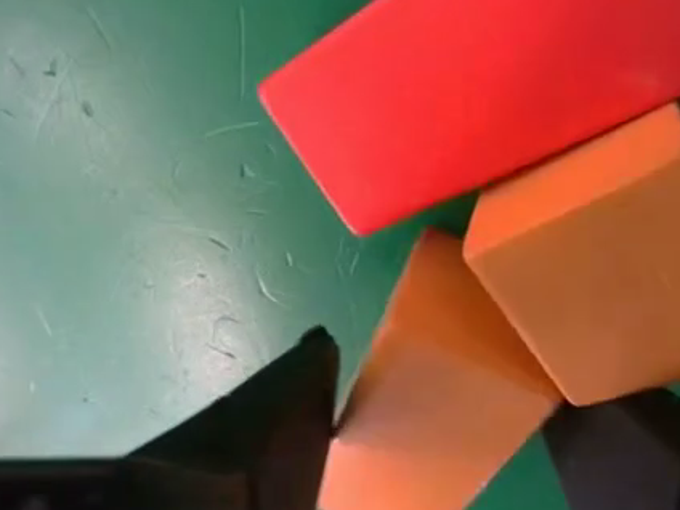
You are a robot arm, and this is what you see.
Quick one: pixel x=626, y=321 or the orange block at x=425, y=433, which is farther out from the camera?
Farther: the orange block at x=425, y=433
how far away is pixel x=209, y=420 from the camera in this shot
About 2.7 inches.
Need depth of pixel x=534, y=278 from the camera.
About 2.6 inches from the camera.
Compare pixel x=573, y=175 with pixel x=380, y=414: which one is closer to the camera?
Looks like pixel x=573, y=175.
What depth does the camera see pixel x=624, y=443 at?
Roughly 2.7 inches from the viewpoint.
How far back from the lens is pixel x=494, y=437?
That's 3.3 inches.
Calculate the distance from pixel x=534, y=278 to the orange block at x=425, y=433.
1.4 inches or so.
